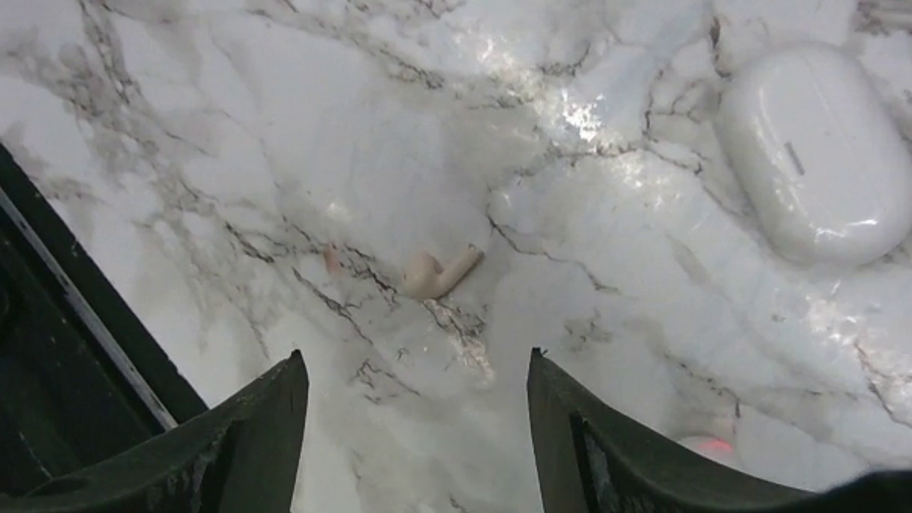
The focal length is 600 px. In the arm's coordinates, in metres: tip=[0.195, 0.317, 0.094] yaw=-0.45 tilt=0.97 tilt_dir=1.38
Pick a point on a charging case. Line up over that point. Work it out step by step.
Charging case: pixel (813, 147)
Spot straight below the gripper: (498, 359)
Error right in the picture ≈ 0.099 m
Error up in the picture ≈ 0.061 m
Picture right, in the arm's axes = (cos(yaw), sin(yaw)) = (cos(-0.45), sin(-0.45)) = (0.900, -0.435)
Picture up, in the arm's axes = (-sin(yaw), cos(yaw)) = (0.435, 0.900)
Move = error right · picture right + error up · picture up = 0.099 · (0.900, -0.435) + 0.061 · (0.435, 0.900) = (0.116, 0.012) m
Target = tip + move = (0.195, 0.317) + (0.116, 0.012) = (0.311, 0.329) m
Distance to move = √(0.116² + 0.012²) = 0.117 m
Lined up to begin with (within 0.02 m)? 0.117 ≥ 0.02, so no
